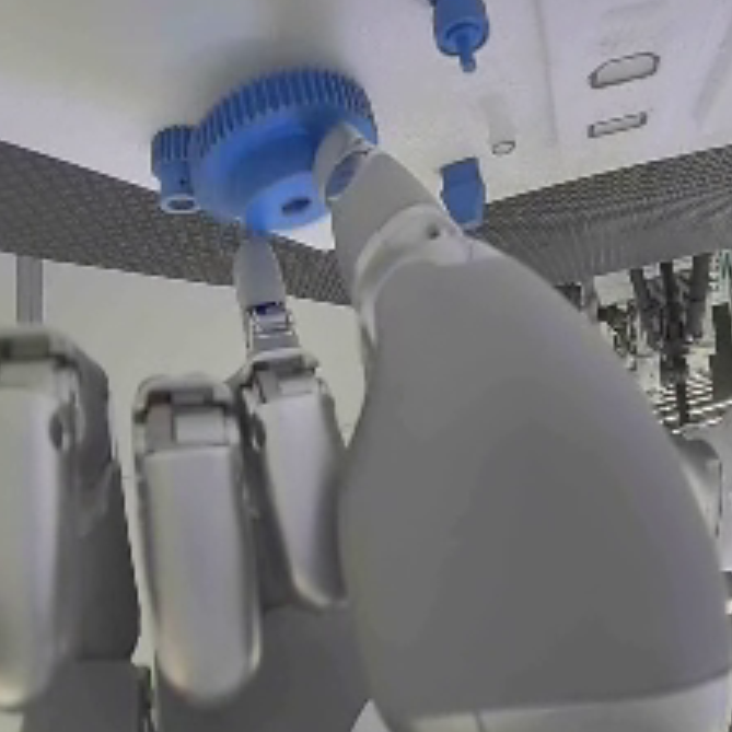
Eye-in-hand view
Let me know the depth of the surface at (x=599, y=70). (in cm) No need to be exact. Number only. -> 12
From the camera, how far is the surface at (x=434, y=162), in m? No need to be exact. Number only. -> 0.20
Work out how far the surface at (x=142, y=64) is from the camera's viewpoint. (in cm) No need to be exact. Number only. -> 11
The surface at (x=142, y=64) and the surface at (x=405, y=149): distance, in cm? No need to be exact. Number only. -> 11
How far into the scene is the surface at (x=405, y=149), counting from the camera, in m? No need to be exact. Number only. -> 0.18
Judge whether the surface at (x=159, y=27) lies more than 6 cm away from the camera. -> yes
